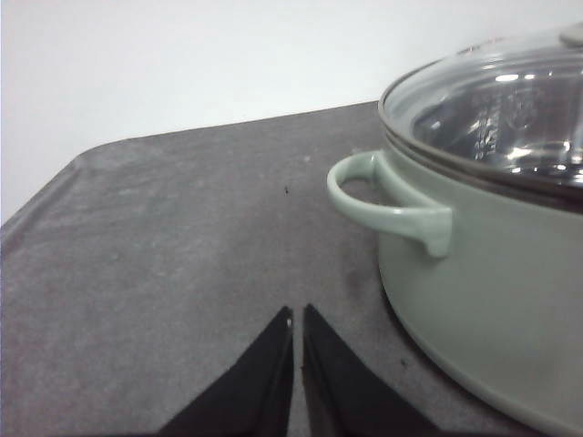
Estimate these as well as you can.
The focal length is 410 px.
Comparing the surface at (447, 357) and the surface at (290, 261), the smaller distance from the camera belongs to the surface at (447, 357).
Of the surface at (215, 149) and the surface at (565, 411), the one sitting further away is the surface at (215, 149).
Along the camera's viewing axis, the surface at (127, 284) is thirty-seven centimetres out.
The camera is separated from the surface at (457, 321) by nineteen centimetres.
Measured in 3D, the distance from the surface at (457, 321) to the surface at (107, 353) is twenty-five centimetres.
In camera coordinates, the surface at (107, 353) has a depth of thirty centimetres.
